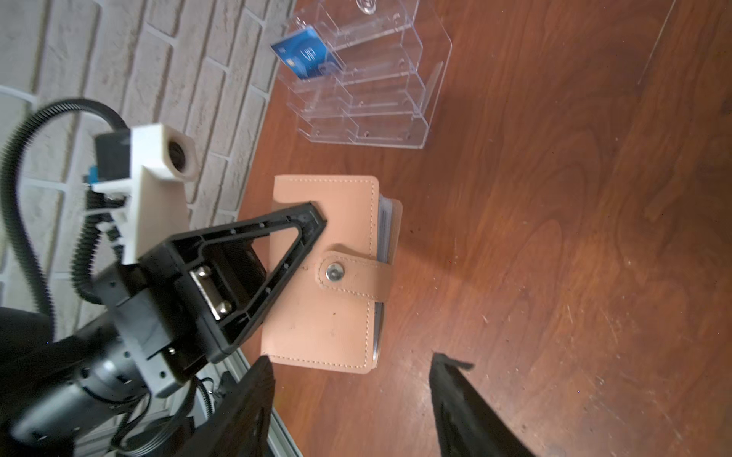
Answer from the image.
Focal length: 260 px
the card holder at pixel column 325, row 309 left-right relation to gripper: Left.
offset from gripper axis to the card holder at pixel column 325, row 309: 1.8 cm to the left, 2.3 cm down.
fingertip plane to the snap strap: 5.9 cm.
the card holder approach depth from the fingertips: 5.3 cm.
